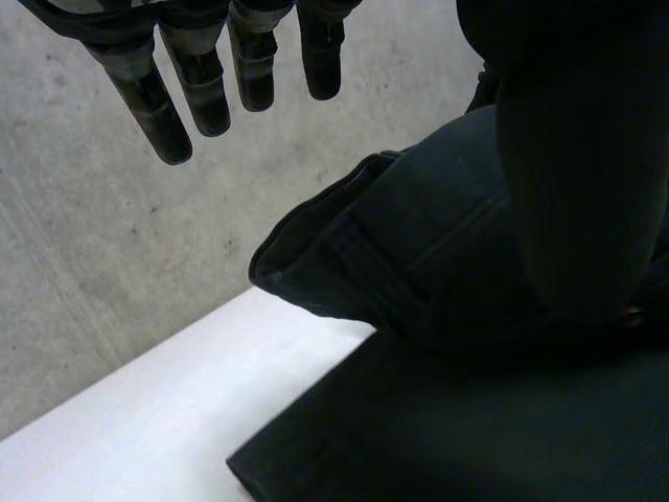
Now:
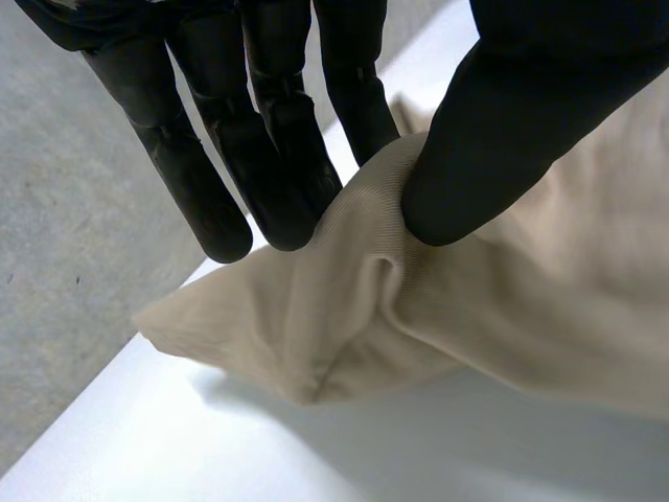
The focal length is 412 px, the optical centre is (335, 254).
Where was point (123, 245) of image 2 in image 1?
out of view
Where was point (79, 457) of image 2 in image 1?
out of view
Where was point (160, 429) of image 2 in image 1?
out of view
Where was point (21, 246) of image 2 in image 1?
out of view
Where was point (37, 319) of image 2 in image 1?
out of view
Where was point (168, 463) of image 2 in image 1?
out of view
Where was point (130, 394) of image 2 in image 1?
out of view
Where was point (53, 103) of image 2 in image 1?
out of view
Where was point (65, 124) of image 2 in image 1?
out of view
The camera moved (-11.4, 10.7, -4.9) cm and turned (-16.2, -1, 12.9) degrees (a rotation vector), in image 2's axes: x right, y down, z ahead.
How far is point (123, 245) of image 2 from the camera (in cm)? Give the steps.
Match in image 1: out of view, so can't triangulate
Estimated depth ≈ 53.1 cm
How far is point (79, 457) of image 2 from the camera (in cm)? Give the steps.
Match in image 1: out of view, so can't triangulate
Estimated depth ≈ 38.9 cm
